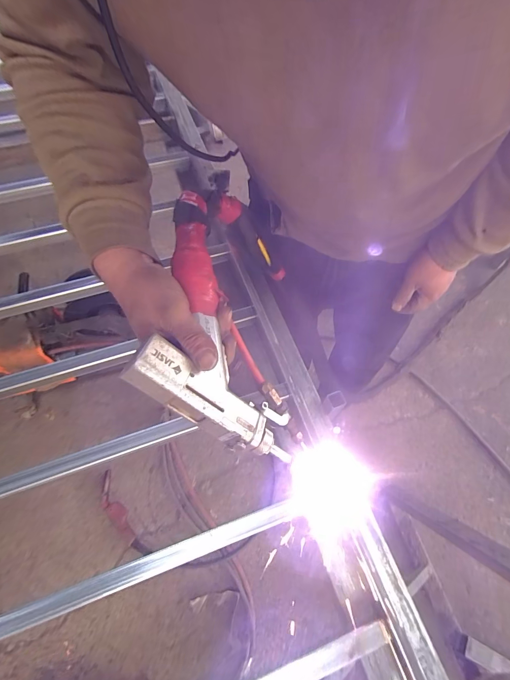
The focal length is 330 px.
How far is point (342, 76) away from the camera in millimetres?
222

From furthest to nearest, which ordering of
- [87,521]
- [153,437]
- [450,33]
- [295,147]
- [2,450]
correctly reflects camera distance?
[2,450] → [87,521] → [153,437] → [295,147] → [450,33]

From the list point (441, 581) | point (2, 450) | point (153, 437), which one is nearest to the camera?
point (153, 437)

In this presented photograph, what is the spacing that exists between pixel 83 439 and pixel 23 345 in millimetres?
392

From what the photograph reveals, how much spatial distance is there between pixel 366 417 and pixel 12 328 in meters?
1.246

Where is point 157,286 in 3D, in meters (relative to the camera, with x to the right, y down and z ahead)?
(-0.085, -0.046, 0.294)

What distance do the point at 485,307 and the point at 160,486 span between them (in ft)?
5.162

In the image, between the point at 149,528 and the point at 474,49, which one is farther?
the point at 149,528

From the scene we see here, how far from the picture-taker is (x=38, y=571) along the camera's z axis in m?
1.045

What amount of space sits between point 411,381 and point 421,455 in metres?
0.289

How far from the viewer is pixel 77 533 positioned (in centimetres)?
109.8

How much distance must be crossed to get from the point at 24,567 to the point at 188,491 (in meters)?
0.564

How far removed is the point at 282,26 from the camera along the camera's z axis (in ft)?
0.697

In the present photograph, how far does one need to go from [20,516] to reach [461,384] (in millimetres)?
1722

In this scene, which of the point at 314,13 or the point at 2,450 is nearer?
the point at 314,13

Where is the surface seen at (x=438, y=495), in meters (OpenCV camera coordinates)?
(0.636, 0.542, 1.068)

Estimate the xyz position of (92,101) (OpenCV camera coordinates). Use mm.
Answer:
(-152, -224, 329)

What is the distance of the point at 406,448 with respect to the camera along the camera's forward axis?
115.8 centimetres

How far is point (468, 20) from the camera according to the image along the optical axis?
7.08 inches

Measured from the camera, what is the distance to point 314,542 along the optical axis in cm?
103.6

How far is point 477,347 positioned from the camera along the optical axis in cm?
134.9

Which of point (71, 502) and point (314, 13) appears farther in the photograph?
point (71, 502)

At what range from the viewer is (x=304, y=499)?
1072 millimetres
